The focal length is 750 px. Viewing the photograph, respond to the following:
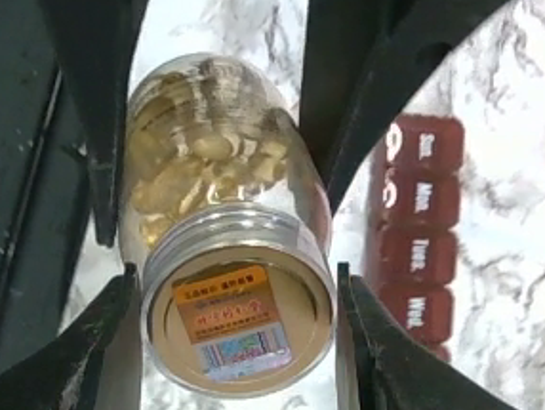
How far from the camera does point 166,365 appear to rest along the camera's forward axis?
0.153 metres

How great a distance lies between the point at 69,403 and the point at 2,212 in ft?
1.033

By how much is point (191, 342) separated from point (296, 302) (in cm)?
2.3

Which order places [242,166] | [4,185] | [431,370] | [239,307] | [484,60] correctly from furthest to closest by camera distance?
[484,60] > [4,185] > [242,166] > [239,307] > [431,370]

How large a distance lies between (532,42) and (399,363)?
0.357 m

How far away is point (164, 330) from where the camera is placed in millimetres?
148

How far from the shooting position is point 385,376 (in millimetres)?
93

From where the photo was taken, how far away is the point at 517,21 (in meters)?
0.412

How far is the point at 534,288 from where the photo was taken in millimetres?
400

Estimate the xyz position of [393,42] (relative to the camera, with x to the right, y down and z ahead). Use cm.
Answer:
(2.6, -3.4, 15.9)

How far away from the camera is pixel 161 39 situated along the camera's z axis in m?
0.394

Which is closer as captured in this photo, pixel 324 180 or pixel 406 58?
pixel 406 58

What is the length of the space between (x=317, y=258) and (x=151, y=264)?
0.033 meters

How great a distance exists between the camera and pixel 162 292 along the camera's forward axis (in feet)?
0.474

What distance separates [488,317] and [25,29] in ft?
0.940

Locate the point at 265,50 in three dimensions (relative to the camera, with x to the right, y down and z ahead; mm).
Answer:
(-4, -82, 398)

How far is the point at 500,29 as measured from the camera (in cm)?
41.1

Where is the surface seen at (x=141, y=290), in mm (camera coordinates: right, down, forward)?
(-25, 17, 146)

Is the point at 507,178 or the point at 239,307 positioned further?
the point at 507,178

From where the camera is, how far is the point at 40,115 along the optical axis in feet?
1.271

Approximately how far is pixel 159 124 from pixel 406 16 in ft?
0.228

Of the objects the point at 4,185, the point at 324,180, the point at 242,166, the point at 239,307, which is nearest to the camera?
the point at 239,307

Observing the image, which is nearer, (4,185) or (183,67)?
(183,67)
